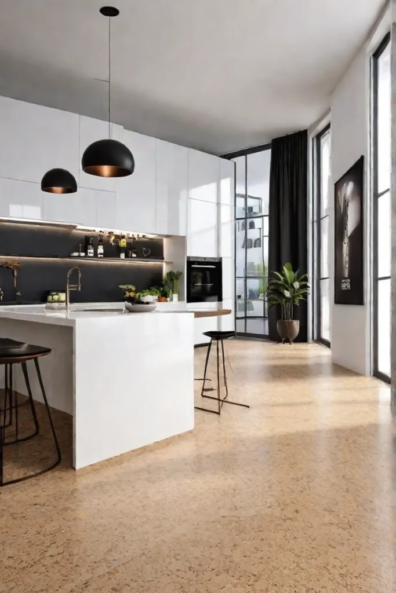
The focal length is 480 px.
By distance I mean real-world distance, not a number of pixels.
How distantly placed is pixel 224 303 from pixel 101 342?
5545 mm

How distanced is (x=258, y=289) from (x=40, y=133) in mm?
4571

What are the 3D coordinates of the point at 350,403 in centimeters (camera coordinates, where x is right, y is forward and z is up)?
(130, 406, -91)

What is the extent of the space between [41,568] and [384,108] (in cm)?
497

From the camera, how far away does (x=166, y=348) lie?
317cm

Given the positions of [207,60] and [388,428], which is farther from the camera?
[207,60]

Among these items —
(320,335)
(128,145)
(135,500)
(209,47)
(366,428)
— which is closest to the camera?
(135,500)

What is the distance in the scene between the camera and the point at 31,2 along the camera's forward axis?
411cm

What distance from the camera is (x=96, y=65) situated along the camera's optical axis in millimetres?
5309

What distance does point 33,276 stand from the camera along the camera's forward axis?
20.5 ft

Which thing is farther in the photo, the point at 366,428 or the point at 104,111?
the point at 104,111

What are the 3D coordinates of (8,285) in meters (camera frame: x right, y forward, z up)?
(-2.38, 6.00, 0.13)

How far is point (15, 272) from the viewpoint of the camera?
596cm

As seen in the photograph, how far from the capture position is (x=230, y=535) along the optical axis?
1926 millimetres

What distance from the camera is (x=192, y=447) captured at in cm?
299

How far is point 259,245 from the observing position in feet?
28.2

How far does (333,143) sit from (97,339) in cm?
468

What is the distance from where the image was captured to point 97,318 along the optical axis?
275 cm

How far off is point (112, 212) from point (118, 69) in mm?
1798

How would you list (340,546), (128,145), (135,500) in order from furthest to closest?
(128,145)
(135,500)
(340,546)

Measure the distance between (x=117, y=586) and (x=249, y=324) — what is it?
7.30m

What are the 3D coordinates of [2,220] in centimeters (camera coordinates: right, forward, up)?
(-236, 576, 91)

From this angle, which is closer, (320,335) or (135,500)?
(135,500)
